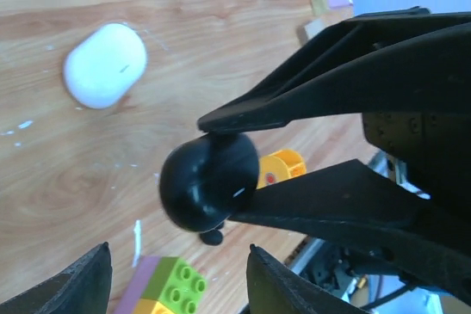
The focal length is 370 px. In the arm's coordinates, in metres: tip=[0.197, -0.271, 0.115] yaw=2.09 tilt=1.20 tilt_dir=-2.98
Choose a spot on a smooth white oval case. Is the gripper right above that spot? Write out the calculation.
Smooth white oval case: at (106, 64)
Spot straight below the gripper: (62, 259)
Error right in the image ≈ 0.007 m
Error up in the image ≈ 0.121 m
Image right, in the arm's axes = (cos(yaw), sin(yaw)) = (cos(2.09), sin(2.09)) = (-0.496, 0.868)
Image up, in the arm's axes = (-sin(yaw), cos(yaw)) = (-0.868, -0.496)
Move = error right · image right + error up · image up = 0.007 · (-0.496, 0.868) + 0.121 · (-0.868, -0.496) = (-0.108, -0.054) m
Goal = tip + move = (0.197, -0.271) + (-0.108, -0.054) = (0.089, -0.325) m
Length of the move = √((-0.108)² + (-0.054)²) = 0.121 m
Lined up (within 0.02 m)? 0.121 ≥ 0.02, so no
